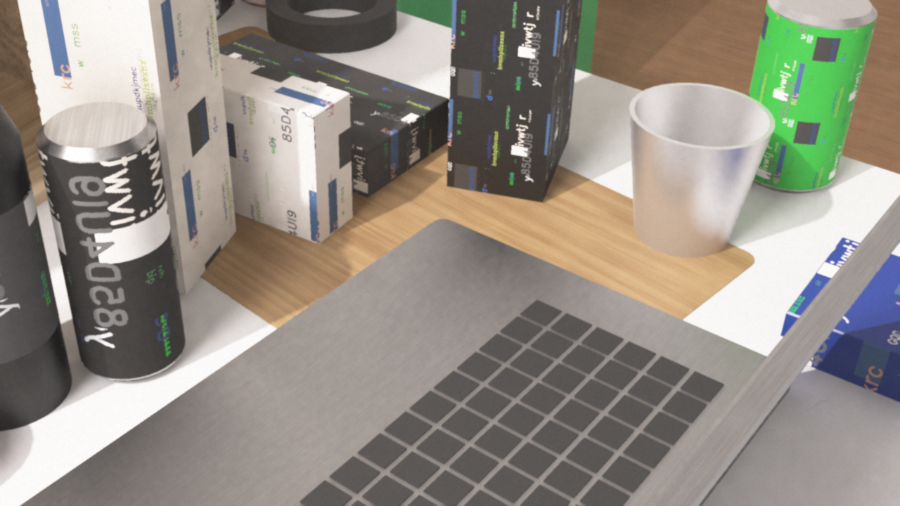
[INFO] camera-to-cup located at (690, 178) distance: 62.9 cm
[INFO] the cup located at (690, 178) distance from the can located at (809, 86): 12.2 cm
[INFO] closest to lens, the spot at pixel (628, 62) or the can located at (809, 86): the can located at (809, 86)
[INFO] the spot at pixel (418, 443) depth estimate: 51.6 cm
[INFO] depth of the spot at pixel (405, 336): 58.0 cm
